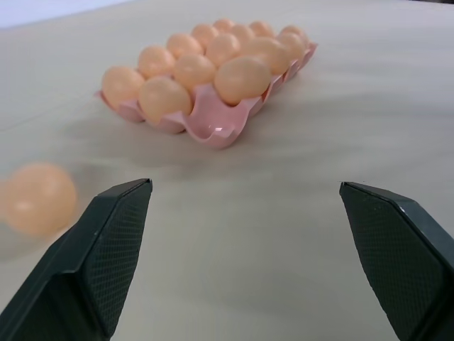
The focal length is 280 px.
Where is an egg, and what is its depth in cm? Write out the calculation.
Pixel: (243, 78)
Endpoints: (234, 59), (249, 97)
Size in pixels = √((249 - 234)² + (97 - 59)²) = 41 px
Actual size ≈ 3.2 cm
Depth = focal length · actual size / size in pixels = 280 · 3.2 / 41 = 21.9 cm
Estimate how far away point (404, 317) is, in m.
0.068
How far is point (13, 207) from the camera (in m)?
0.154
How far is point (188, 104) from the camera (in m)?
0.213
